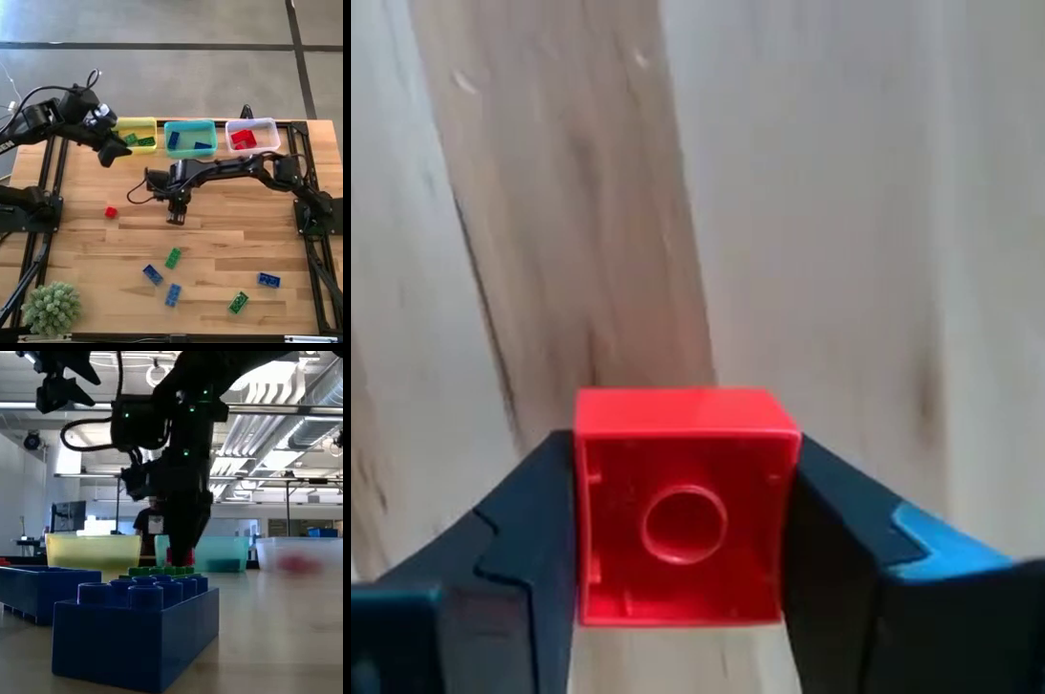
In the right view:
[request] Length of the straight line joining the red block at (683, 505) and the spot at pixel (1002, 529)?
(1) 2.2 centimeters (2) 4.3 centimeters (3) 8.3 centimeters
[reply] (3) 8.3 centimeters
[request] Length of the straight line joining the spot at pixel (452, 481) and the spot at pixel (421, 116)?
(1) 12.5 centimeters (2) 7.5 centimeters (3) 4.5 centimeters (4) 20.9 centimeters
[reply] (2) 7.5 centimeters
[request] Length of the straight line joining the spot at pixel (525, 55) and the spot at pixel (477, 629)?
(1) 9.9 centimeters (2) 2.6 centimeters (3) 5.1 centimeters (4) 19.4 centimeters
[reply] (1) 9.9 centimeters
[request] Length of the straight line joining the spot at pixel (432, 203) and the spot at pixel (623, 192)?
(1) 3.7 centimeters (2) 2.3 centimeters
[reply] (1) 3.7 centimeters
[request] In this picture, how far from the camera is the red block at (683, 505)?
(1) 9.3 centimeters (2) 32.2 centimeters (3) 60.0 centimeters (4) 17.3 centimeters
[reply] (1) 9.3 centimeters
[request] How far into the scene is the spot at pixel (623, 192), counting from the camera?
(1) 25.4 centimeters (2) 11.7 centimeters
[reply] (2) 11.7 centimeters
